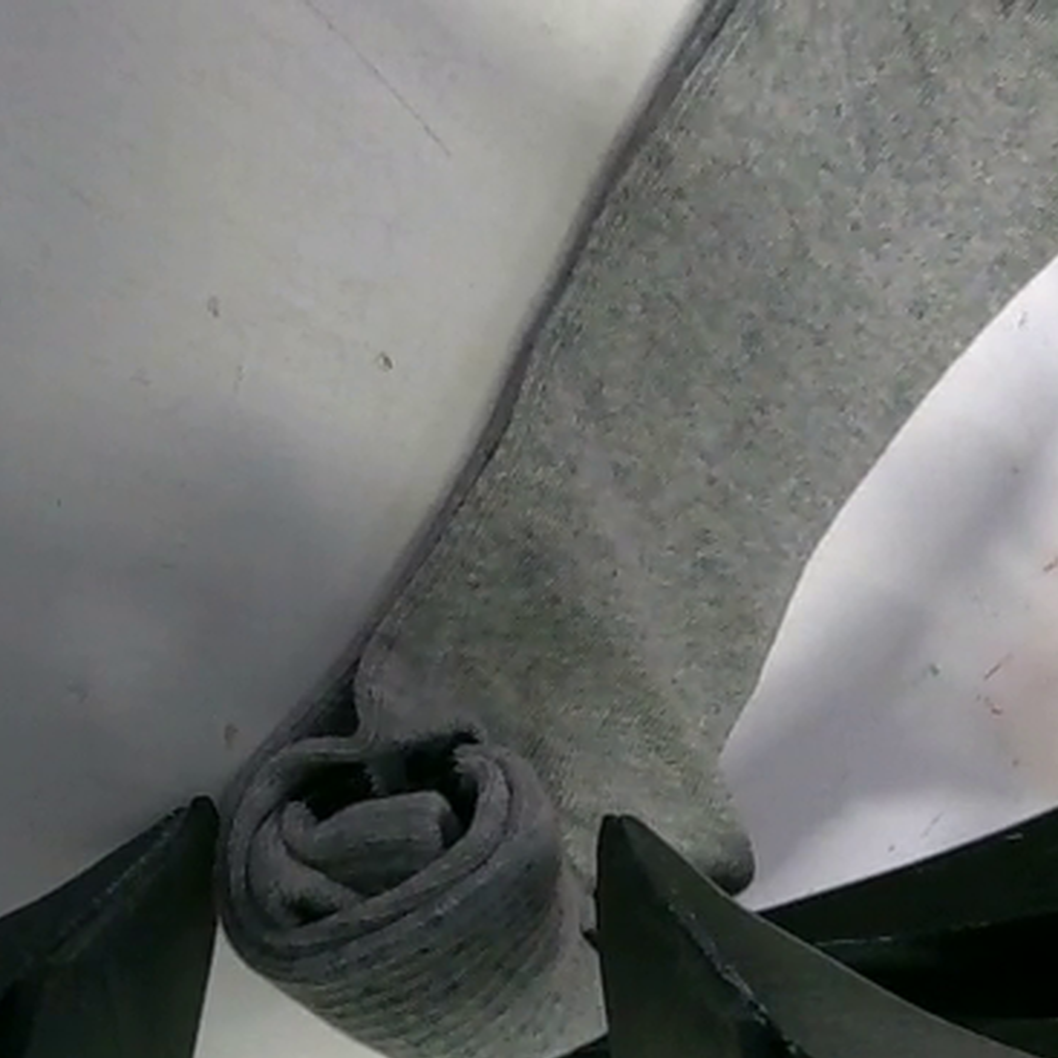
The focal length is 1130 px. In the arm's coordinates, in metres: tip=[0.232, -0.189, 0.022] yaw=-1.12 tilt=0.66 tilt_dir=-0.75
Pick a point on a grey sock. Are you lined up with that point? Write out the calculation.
Grey sock: pixel (851, 171)
Going straight down, the gripper lands at: (403, 833)
Error right in the picture ~ 0.081 m
Error up in the picture ~ 0.069 m
Picture right, in the arm's axes = (cos(yaw), sin(yaw)) = (cos(-1.12), sin(-1.12)) = (0.436, -0.900)
Picture up, in the arm's axes = (-sin(yaw), cos(yaw)) = (0.900, 0.436)
Move = error right * picture right + error up * picture up = 0.081 * (0.436, -0.900) + 0.069 * (0.900, 0.436) = (0.097, -0.043) m
New position = tip + move = (0.232, -0.189) + (0.097, -0.043) = (0.329, -0.232) m
Length of the move = sqrt(0.097**2 + (-0.043)**2) = 0.106 m
Lined up (within 0.02 m)? 0.106 >= 0.02, so no
